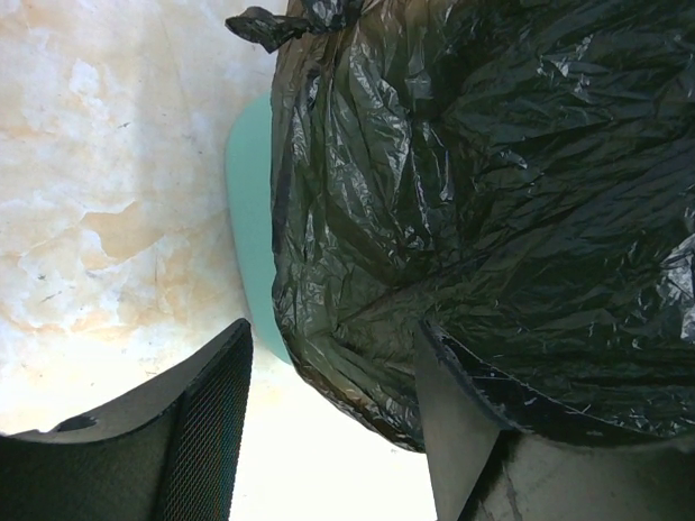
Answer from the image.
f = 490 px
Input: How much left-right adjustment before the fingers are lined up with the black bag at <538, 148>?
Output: 5.2 cm to the right or so.
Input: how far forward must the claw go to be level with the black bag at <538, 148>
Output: Approx. 2.1 cm.
